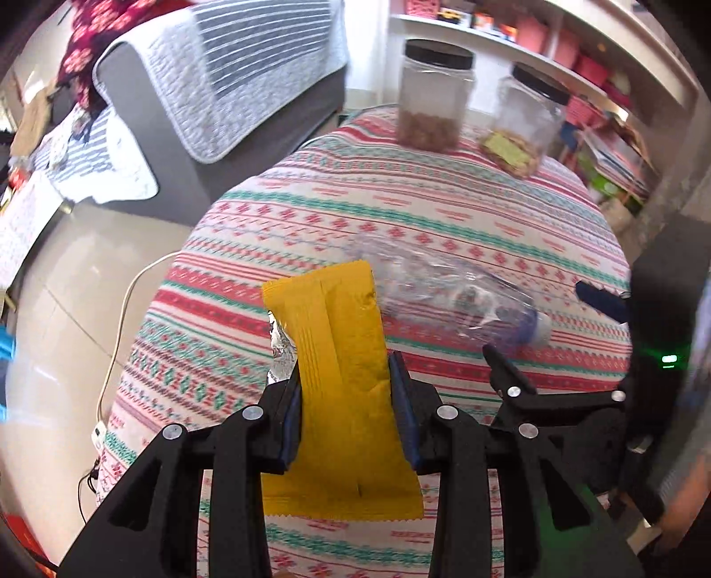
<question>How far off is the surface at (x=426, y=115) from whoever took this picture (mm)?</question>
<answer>293 millimeters</answer>
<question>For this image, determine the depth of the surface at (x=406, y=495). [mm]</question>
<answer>88 millimeters</answer>
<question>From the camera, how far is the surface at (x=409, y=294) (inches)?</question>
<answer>9.0 inches</answer>
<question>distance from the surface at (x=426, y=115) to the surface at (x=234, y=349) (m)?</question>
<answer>0.348 meters</answer>
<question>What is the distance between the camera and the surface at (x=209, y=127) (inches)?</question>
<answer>14.0 inches</answer>
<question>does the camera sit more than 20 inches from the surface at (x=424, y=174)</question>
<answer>no</answer>
